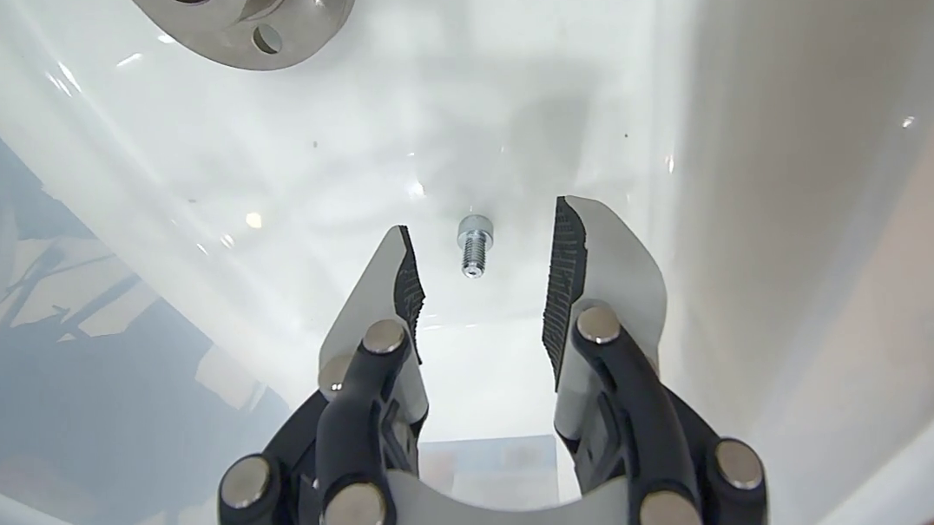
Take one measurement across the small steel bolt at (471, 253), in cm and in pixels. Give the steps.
True size ≈ 2.3 cm
Edges: (468, 277), (478, 214)
Size in pixels = sqrt((478 - 468)^2 + (277 - 214)^2) = 64 px
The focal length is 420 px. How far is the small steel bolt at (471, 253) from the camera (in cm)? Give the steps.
Distance from the camera = focal length * true size / size in pixels = 420 * 2.3 / 64 = 15.1 cm
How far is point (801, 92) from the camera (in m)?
0.072
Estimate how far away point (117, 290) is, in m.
0.154
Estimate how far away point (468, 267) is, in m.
0.137
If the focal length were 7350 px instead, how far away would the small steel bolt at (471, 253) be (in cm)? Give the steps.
Distance from the camera = focal length * true size / size in pixels = 7350 * 2.3 / 64 = 264.1 cm
